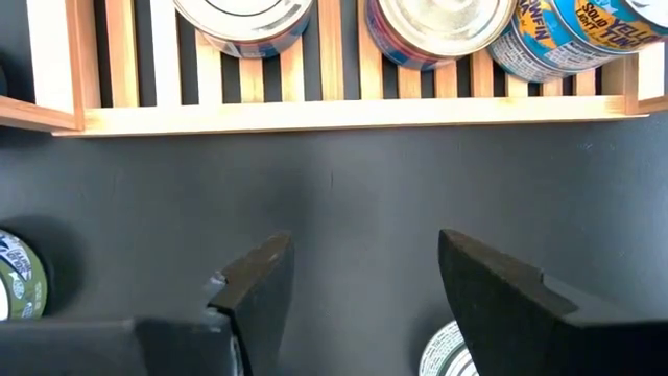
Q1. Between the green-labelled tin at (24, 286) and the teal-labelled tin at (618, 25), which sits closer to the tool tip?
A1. teal-labelled tin

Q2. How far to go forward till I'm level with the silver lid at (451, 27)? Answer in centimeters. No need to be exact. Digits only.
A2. 12

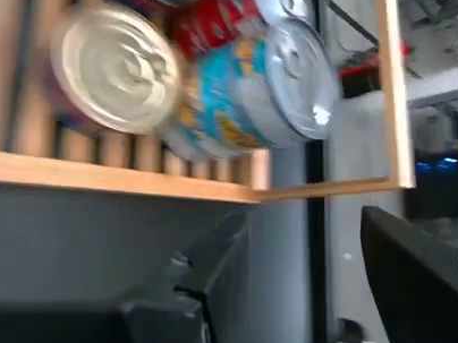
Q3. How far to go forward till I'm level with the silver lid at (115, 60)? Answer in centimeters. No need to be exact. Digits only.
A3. 16

